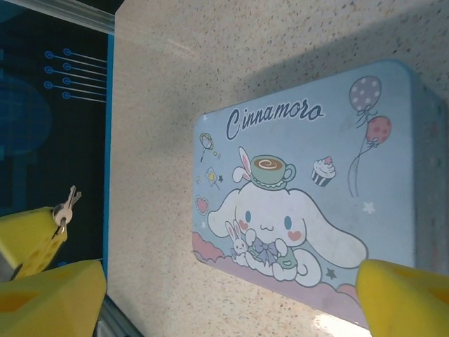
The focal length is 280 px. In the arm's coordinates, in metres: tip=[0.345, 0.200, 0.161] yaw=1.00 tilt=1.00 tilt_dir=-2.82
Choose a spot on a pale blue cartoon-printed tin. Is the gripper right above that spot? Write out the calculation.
Pale blue cartoon-printed tin: pixel (320, 175)
Going straight down, the gripper lands at: (342, 246)
Error right in the picture: about -0.011 m
Error up in the picture: about 0.037 m
Picture right, in the arm's axes = (cos(yaw), sin(yaw)) = (cos(1.00), sin(1.00)) = (0.540, 0.841)
Picture up, in the arm's axes = (-sin(yaw), cos(yaw)) = (-0.841, 0.540)
Move = error right * picture right + error up * picture up = -0.011 * (0.540, 0.841) + 0.037 * (-0.841, 0.540) = (-0.037, 0.011) m
New position = tip + move = (0.345, 0.200) + (-0.037, 0.011) = (0.308, 0.211) m
Length of the move = sqrt((-0.037)^2 + 0.011^2) = 0.039 m
Lined up (within 0.02 m)? 0.039 >= 0.02, so no
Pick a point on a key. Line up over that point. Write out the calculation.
Key: pixel (63, 213)
Going straight down, the gripper lands at: (342, 246)
Error right in the picture: about -0.160 m
Error up in the picture: about 0.015 m
Picture right, in the arm's axes = (cos(yaw), sin(yaw)) = (cos(1.00), sin(1.00)) = (0.540, 0.841)
Picture up, in the arm's axes = (-sin(yaw), cos(yaw)) = (-0.841, 0.540)
Move = error right * picture right + error up * picture up = -0.160 * (0.540, 0.841) + 0.015 * (-0.841, 0.540) = (-0.099, -0.126) m
New position = tip + move = (0.345, 0.200) + (-0.099, -0.126) = (0.246, 0.074) m
Length of the move = sqrt((-0.099)^2 + (-0.126)^2) = 0.160 m
Lined up already (within 0.02 m)? 0.160 >= 0.02, so no
